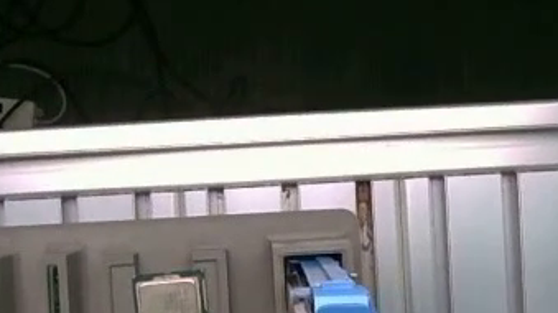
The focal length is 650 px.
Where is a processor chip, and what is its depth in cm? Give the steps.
Location: (172, 305)
Edges: (136, 311), (205, 306)
Size in pixels = √((205 − 136)² + (311 − 306)²) = 69 px
Real size ≈ 3.5 cm
Depth = focal length × real size / size in pixels = 650 × 3.5 / 69 = 33.0 cm
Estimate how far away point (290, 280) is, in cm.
30.4
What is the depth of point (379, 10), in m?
1.183
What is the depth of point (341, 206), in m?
0.352
